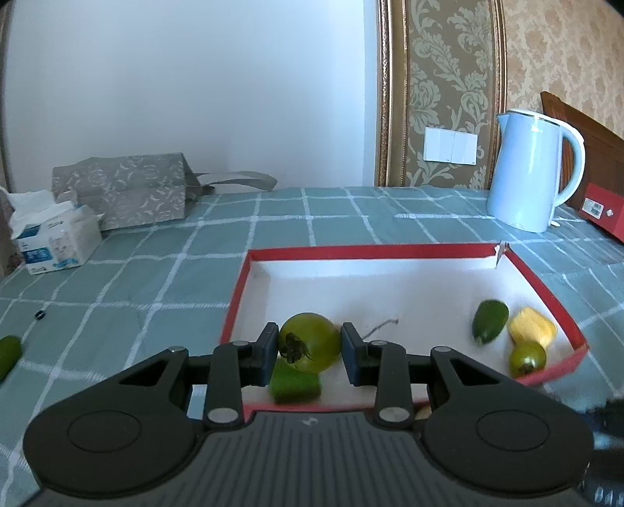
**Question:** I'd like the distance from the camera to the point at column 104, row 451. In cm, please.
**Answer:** It's 3.9 cm away.

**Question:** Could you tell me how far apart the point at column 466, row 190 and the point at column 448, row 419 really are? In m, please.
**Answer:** ~0.713 m

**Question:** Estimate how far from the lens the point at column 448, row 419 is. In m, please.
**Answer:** Depth: 0.054 m.

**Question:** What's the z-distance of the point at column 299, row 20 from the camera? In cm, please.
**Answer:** 56.3 cm, roughly.

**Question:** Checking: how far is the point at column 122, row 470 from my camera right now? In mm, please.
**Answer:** The depth is 36 mm.

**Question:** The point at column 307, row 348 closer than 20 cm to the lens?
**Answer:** Yes

